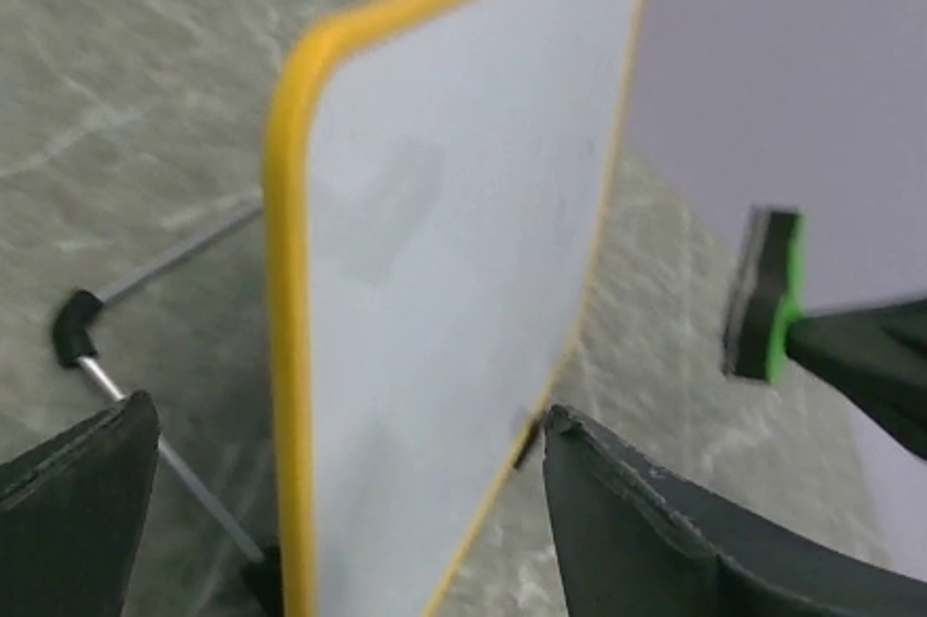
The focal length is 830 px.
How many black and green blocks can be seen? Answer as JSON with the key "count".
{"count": 1}
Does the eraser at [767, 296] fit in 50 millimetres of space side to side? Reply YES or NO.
YES
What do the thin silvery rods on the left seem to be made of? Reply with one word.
Metal
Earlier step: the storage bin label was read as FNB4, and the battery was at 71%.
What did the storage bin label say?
It said FNB4.
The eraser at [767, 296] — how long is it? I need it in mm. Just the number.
72
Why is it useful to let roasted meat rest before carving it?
Resting helps the meat hold on to more of its juices when it is cut.
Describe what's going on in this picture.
A white board with a yellow frame stands on a greyish, marbled surface, with thin rods and black joints behind it. On the right, a dark gripper arm holds or touches a small black and green block that looks like an eraser. Two dark gripper fingers reach in from the bottom of the view.
